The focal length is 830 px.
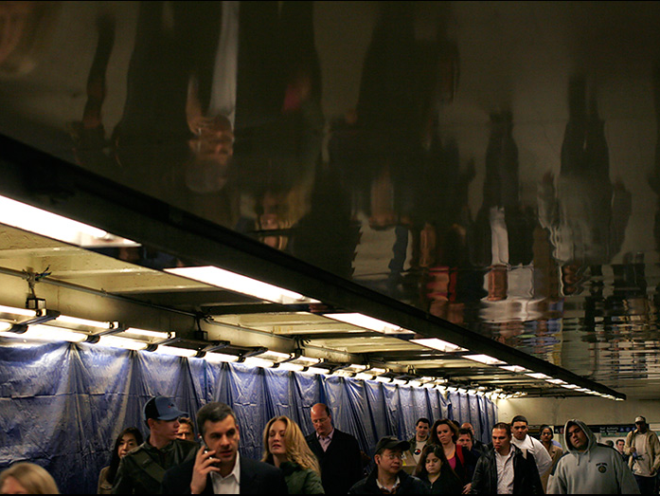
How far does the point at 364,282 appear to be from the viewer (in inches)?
243

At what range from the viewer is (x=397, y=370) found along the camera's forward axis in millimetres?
15822

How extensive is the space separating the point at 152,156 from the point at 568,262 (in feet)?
10.3

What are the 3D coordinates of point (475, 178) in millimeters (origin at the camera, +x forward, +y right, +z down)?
(3621, 641, -304)

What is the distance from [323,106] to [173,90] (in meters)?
0.50

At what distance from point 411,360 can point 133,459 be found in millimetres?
9357

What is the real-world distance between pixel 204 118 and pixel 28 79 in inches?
23.7

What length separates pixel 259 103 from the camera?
2763mm

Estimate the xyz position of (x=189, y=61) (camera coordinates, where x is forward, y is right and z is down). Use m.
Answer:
(2.48, -0.42, -0.56)

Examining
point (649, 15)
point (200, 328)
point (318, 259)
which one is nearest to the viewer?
point (649, 15)

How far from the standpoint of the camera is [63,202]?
3451mm

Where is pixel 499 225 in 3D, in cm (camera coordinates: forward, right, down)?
(443, 91, -12)

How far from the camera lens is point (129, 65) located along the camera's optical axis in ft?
8.16

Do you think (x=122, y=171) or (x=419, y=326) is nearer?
(x=122, y=171)

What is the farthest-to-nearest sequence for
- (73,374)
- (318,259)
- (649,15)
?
1. (73,374)
2. (318,259)
3. (649,15)

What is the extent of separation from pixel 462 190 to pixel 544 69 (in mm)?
1323

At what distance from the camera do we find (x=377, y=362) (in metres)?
13.9

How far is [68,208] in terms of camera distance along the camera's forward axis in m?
3.49

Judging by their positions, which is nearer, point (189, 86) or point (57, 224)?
point (189, 86)

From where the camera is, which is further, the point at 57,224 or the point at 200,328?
the point at 200,328

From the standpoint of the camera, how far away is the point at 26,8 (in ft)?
7.07

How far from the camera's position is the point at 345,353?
42.2 feet

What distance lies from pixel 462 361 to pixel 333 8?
12690mm
